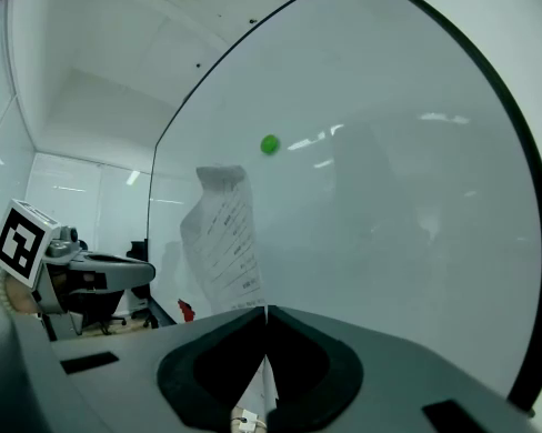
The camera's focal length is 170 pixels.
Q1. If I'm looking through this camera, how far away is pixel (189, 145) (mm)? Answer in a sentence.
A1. The camera is separated from pixel (189, 145) by 489 mm.

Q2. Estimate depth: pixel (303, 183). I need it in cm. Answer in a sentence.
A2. Along the camera's viewing axis, pixel (303, 183) is 20.8 cm out.

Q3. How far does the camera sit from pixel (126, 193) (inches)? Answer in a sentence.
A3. Relative to the camera, pixel (126, 193) sits at a depth of 85.3 in.

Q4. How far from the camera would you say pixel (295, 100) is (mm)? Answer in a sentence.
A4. Pixel (295, 100) lies at roughly 230 mm from the camera.

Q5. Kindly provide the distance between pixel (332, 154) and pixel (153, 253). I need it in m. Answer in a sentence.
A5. In the real scene, pixel (332, 154) and pixel (153, 253) are separated by 0.845 m, point to point.

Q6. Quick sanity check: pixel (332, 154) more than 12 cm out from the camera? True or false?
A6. True

